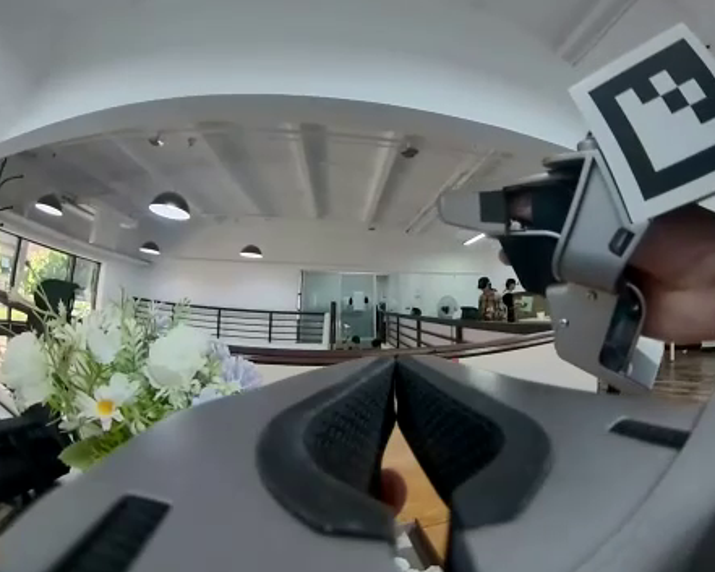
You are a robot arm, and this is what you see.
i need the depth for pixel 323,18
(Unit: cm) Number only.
100.7
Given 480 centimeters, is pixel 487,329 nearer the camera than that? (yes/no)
yes
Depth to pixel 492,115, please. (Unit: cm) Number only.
102.2
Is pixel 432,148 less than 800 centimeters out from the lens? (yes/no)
yes
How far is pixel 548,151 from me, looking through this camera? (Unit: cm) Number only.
112.5
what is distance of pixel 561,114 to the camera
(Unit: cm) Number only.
109.4
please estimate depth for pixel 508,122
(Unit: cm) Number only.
102.8
